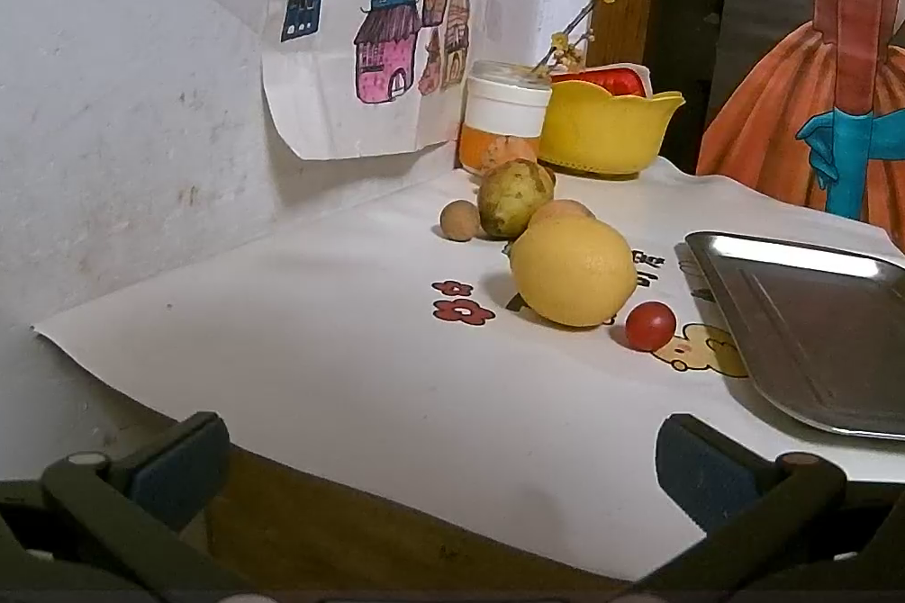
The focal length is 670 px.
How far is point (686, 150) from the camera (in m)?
1.058
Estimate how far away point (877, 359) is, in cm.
33.4
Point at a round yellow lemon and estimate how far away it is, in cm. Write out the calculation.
Pixel: (574, 272)
Edge pixels: (519, 291), (631, 251)
Apparent span = √((631 - 519)² + (291 - 251)²) = 119 px
True span ≈ 5.9 cm
Distance from the camera = focal length × true span / apparent span = 670 × 5.9 / 119 = 33.2 cm
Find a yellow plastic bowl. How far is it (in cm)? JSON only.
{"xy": [594, 130], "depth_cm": 68.0}
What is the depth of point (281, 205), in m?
0.413
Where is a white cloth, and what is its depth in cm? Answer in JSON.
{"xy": [514, 427], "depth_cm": 24.0}
